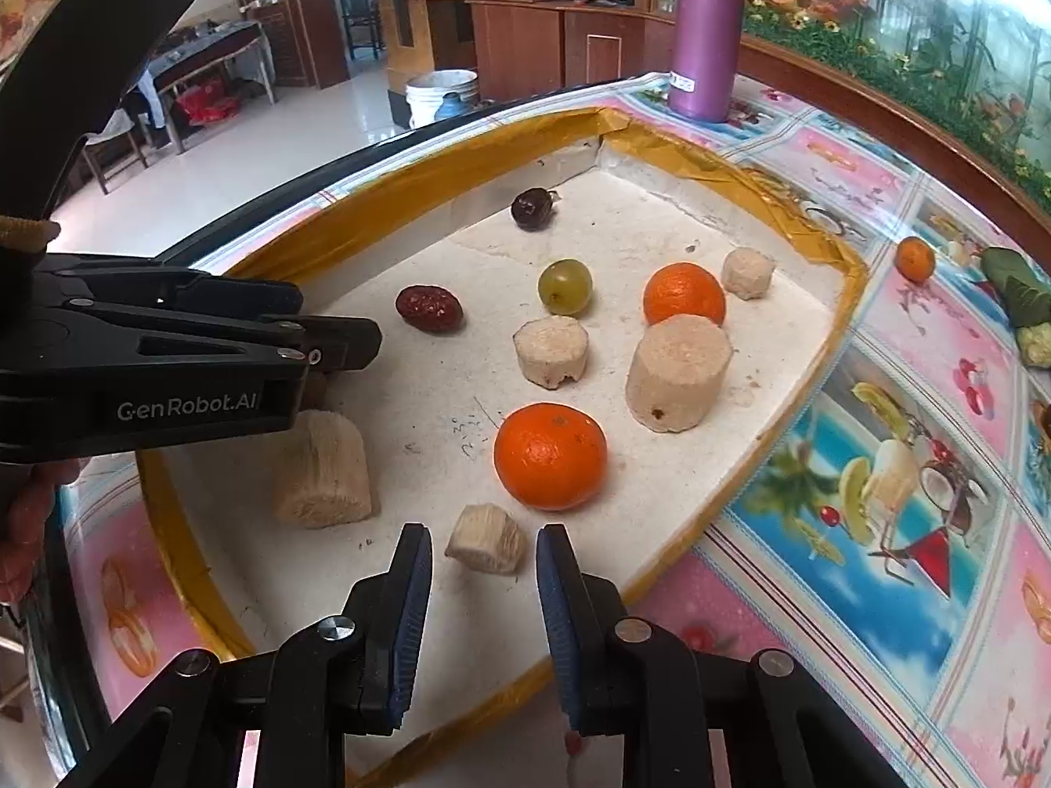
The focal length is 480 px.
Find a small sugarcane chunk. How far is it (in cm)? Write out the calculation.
Location: (488, 540)
Endpoints: (480, 572), (503, 507)
Apparent size = √((503 − 480)² + (572 − 507)²) = 69 px
Physical size ≈ 2.0 cm
Distance = focal length × physical size / apparent size = 480 × 2.0 / 69 = 13.9 cm
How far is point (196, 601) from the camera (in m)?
0.104
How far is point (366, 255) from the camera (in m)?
0.216
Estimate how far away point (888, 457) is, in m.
0.151
